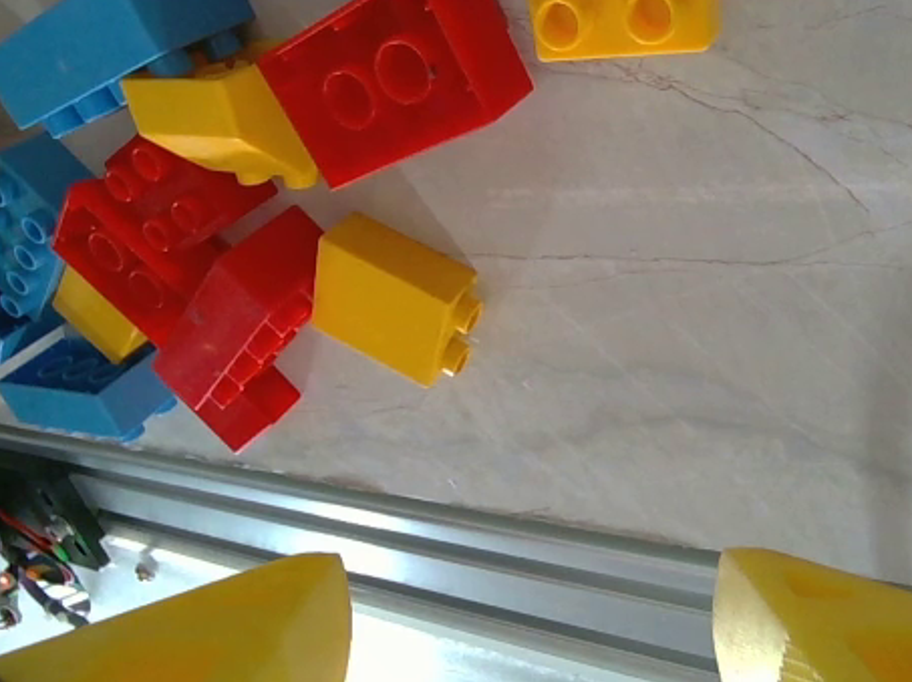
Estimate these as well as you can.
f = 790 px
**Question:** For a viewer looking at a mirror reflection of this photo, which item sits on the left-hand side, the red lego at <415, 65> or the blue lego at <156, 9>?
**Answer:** the red lego

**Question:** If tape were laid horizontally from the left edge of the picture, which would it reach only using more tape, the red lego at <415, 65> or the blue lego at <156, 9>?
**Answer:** the red lego

